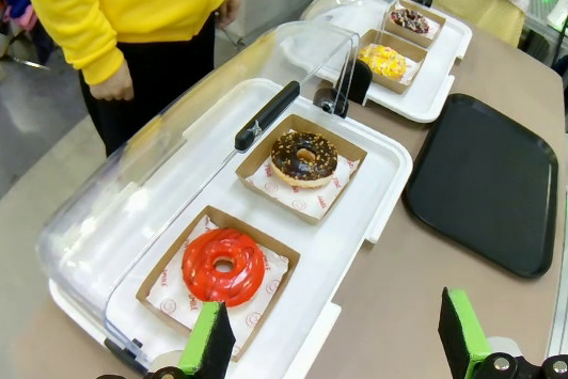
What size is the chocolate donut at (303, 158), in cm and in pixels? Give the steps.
True span ≈ 9.0 cm
Edge pixels: (271, 159), (336, 159)
Span in pixels = 336 - 271 = 65 px
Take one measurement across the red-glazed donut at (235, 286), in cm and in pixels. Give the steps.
True span ≈ 8.9 cm
Edge pixels: (184, 257), (263, 276)
Span in pixels = sqrt((263 - 184)^2 + (276 - 257)^2) = 81 px
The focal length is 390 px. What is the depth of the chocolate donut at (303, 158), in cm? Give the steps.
Depth = focal length * true span / span in pixels = 390 * 9.0 / 65 = 54.0 cm
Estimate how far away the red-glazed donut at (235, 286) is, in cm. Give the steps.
Depth = focal length * true span / span in pixels = 390 * 8.9 / 81 = 42.9 cm
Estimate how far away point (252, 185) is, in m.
0.491
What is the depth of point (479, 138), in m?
0.657
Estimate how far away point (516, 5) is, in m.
1.290
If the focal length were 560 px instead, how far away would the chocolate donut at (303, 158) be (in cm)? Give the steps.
Depth = focal length * true span / span in pixels = 560 * 9.0 / 65 = 77.5 cm
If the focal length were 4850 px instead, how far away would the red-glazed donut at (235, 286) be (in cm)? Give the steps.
Depth = focal length * true span / span in pixels = 4850 * 8.9 / 81 = 532.9 cm
